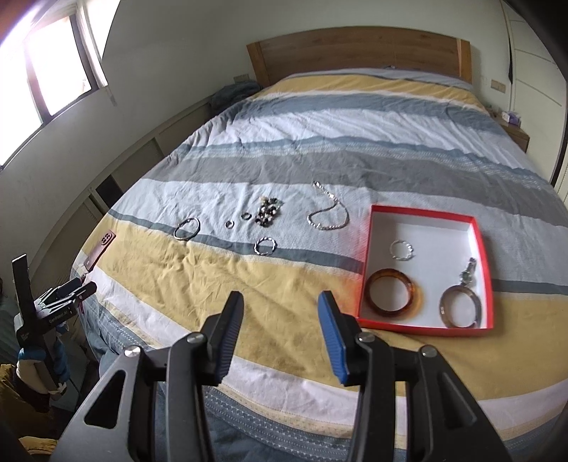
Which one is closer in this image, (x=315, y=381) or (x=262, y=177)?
(x=315, y=381)

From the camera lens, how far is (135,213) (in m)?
0.590

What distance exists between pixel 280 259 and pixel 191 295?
0.572 feet

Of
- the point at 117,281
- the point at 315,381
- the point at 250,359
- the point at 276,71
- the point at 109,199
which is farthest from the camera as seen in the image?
the point at 276,71

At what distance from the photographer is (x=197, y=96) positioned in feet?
5.107

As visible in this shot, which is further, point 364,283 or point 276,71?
point 276,71

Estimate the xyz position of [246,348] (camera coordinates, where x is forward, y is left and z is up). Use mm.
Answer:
(272, 48, -152)

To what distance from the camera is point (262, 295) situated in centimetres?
32.6

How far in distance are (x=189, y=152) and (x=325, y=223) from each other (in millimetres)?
743

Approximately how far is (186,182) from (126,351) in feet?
2.202

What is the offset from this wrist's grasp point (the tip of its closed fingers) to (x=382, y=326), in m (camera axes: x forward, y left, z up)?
(0.106, -0.126, -0.073)

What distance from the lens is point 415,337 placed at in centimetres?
22.2

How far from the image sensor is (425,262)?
29.5 cm

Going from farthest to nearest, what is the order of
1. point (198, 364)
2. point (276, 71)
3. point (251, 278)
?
point (276, 71) → point (251, 278) → point (198, 364)

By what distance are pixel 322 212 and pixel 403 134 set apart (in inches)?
17.91

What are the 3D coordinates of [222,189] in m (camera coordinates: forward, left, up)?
(0.563, 0.158, 0.133)

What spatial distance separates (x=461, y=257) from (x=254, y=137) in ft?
2.523

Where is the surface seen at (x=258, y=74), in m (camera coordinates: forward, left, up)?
(1.545, 0.208, 1.484)

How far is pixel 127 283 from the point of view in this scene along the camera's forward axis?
409 millimetres

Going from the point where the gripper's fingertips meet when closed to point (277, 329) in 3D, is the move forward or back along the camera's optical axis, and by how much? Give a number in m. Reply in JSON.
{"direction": "forward", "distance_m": 0.154}

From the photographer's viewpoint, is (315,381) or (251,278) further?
(251,278)

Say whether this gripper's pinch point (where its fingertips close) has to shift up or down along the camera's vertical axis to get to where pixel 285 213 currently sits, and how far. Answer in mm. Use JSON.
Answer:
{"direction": "up", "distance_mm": 87}

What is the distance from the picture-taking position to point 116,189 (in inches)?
45.29

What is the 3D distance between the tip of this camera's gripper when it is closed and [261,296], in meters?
0.203

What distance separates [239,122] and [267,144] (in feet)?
1.499

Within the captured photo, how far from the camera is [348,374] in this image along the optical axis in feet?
0.204

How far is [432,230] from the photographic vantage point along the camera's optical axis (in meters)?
0.324
